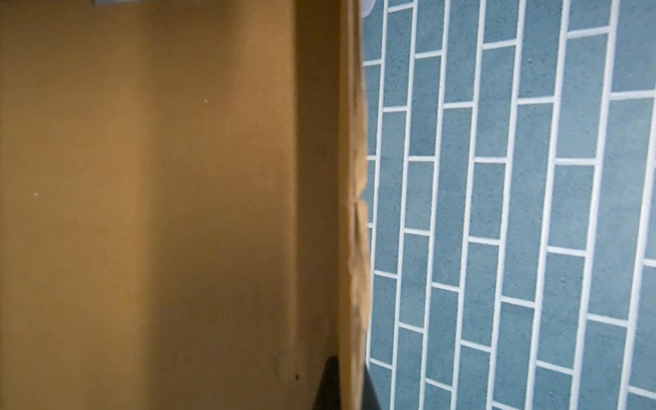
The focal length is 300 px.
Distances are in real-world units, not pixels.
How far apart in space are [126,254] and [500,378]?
1.376ft

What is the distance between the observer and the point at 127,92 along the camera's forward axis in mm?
129

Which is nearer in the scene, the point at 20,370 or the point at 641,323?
the point at 20,370

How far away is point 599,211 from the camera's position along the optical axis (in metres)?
0.31

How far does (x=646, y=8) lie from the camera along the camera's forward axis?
279 mm

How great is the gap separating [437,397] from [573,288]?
8.52 inches

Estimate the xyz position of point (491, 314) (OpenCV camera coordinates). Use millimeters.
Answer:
(203, 126, 367)

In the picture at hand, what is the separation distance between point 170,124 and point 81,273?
0.07m

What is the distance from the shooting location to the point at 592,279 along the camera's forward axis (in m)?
0.31

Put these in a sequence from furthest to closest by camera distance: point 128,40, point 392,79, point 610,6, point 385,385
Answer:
1. point 385,385
2. point 392,79
3. point 610,6
4. point 128,40

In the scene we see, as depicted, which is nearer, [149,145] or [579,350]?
[149,145]

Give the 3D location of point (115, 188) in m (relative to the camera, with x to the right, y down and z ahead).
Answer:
(-0.089, -0.006, 0.132)

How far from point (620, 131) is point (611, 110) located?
0.87 inches

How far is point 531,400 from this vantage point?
1.152 ft

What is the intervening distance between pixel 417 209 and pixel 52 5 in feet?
1.22

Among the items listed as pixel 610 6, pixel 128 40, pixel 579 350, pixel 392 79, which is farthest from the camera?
pixel 392 79

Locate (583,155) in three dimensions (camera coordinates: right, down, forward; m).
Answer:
(0.274, -0.050, 0.311)

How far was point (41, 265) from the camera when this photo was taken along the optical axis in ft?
0.46

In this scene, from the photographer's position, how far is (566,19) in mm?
311

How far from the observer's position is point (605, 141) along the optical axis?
301mm

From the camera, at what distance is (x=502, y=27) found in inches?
13.46

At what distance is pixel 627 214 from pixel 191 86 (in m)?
0.40

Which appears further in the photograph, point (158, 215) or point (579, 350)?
point (579, 350)
